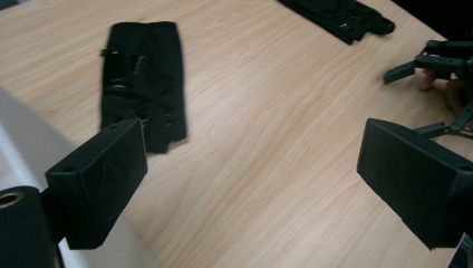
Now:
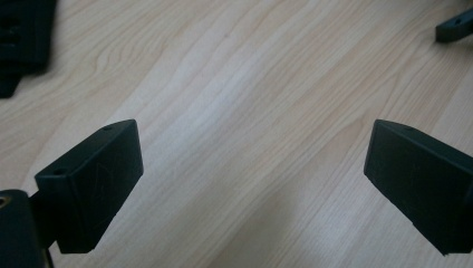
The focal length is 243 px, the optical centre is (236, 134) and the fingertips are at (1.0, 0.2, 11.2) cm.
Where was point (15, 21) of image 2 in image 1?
[170, 107]
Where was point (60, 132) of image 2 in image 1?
[195, 178]
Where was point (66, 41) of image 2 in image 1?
[191, 118]
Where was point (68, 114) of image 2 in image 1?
[198, 166]
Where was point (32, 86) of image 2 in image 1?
[176, 147]
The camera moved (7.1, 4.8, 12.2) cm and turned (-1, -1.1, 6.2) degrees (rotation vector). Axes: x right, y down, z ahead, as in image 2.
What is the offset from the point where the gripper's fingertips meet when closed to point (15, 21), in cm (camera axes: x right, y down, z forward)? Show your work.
Match in image 1: (170, 107)
Lens distortion: small
Corrected for the turn = (170, 107) rotated by (1, 1.1, -6.2) degrees = (172, 110)
Disparity in x = 172 − 15 = 157 px
Pixels from centre = 172 − 236 = -64 px
Depth = (focal length × move right − pixels from centre × move ahead) ÷ disparity = (243 × 7.1 − (-64) × 12.2) ÷ 157 = (1725.3 − (-780.8)) ÷ 157 = 2506.1 ÷ 157 = 16.0 cm
Right of the camera ≈ -14.7 cm
Down from the camera ≈ -7.5 cm
From the fingertips = (right, down, depth) − fingertips = (-14.7, -7.5, 16.0) − (1.0, 0.2, 11.2) = (-15.7, -7.7, 4.8) cm
Between the fingers? no
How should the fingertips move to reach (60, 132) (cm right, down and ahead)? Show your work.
Match in image 1: (195, 178)
Lens distortion: small
Corrected for the turn = (195, 178) rotated by (1, 1.1, -6.2) degrees = (205, 177)
Disparity in x = 205 − 60 = 145 px
Pixels from centre = 205 − 236 = -31 px
Depth = (focal length × move right − pixels from centre × move ahead) ÷ disparity = (243 × 7.1 − (-31) × 12.2) ÷ 145 = (1725.3 − (-378.2)) ÷ 145 = 2103.5 ÷ 145 = 14.5 cm
Right of the camera = (x − centre x) × depth ÷ focal length = (60 − 236) × 14.5 ÷ 243 = -10.5 cm
Down from the camera = (y − centre y) × depth ÷ focal length = (132 − 134) × 14.5 ÷ 243 = -0.1 cm
From the fingertips = (right, down, depth) − fingertips = (-10.5, -0.1, 14.5) − (1.0, 0.2, 11.2) = (-11.5, -0.3, 3.3) cm
Between the fingers? no
